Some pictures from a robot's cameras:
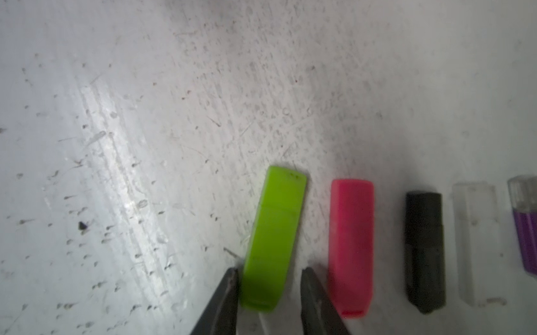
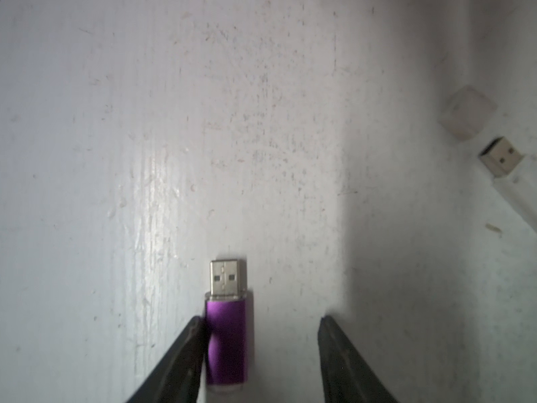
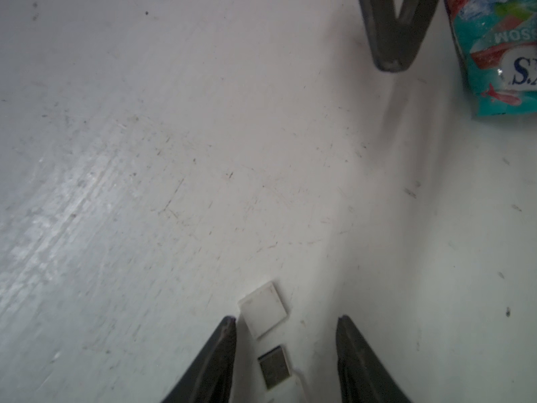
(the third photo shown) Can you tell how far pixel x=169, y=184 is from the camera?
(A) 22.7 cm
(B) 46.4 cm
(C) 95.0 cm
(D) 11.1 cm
D
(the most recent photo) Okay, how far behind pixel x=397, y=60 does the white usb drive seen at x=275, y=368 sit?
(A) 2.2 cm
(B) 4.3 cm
A
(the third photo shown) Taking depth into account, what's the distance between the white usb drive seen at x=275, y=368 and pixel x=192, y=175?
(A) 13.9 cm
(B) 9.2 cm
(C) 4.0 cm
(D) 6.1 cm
B
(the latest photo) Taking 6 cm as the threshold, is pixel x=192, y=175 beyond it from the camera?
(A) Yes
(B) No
A
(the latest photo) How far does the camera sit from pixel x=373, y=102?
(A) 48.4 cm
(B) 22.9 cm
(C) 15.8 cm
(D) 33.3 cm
C
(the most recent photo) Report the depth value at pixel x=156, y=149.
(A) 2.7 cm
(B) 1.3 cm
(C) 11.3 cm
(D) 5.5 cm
C
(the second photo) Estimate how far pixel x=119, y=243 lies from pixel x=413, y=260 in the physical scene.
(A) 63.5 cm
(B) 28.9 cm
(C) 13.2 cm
C
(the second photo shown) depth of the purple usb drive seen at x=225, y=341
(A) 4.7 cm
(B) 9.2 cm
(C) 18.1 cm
B
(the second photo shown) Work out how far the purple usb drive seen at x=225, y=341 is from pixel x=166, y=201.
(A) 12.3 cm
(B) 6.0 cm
B
